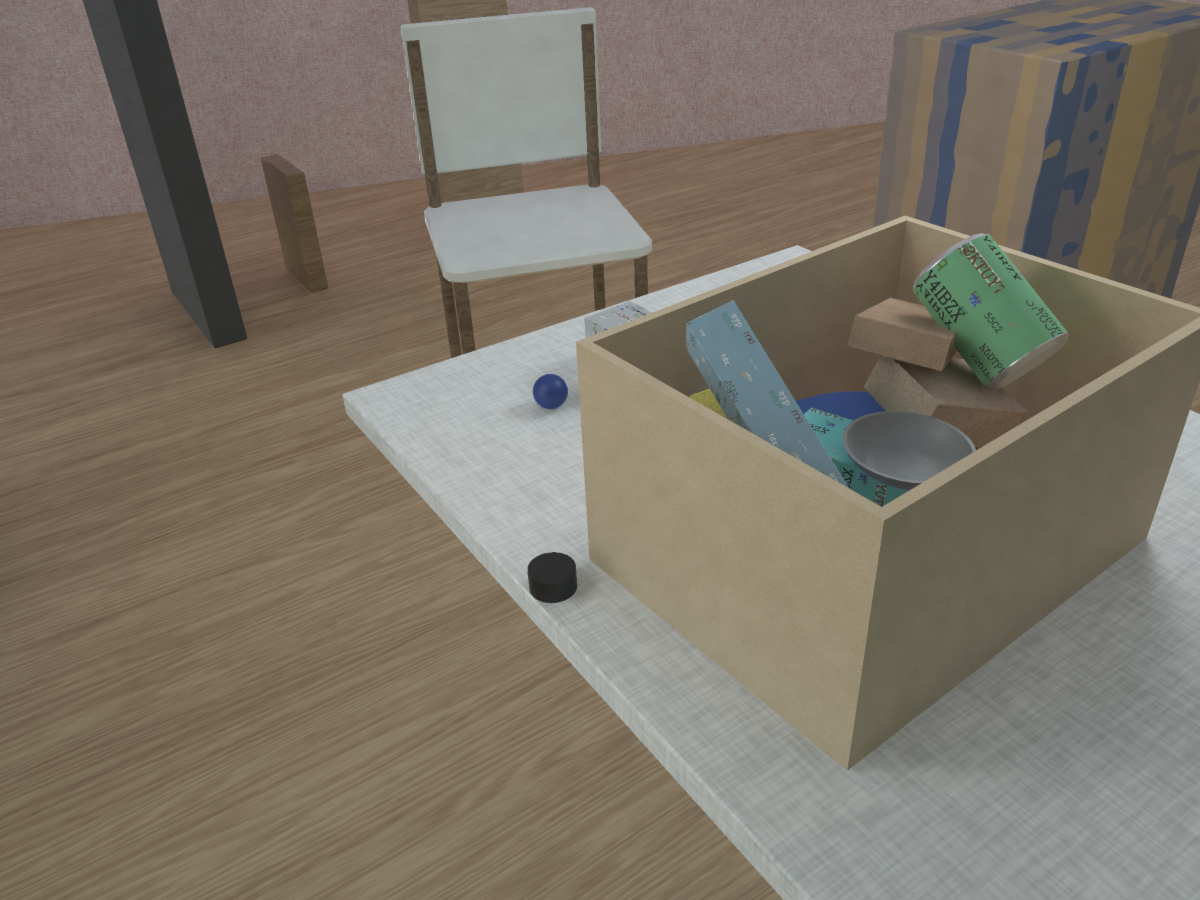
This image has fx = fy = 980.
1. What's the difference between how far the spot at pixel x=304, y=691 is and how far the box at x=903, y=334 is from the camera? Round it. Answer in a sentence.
The offset in depth of the spot at pixel x=304, y=691 relative to the box at x=903, y=334 is 0.9 m.
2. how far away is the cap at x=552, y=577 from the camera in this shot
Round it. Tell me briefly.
The camera depth at the cap at x=552, y=577 is 0.8 m.
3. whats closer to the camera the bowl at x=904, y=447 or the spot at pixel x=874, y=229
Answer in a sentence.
Of the bowl at x=904, y=447 and the spot at pixel x=874, y=229, the lower depth value goes to the bowl at x=904, y=447.
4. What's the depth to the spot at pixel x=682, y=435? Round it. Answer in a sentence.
The z-distance from the camera to the spot at pixel x=682, y=435 is 0.7 m.
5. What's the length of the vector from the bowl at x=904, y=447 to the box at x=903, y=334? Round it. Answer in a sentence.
The vector from the bowl at x=904, y=447 to the box at x=903, y=334 has a length of 0.1 m.
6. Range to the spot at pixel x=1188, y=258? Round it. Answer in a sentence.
Relative to the camera, the spot at pixel x=1188, y=258 sits at a depth of 3.0 m.
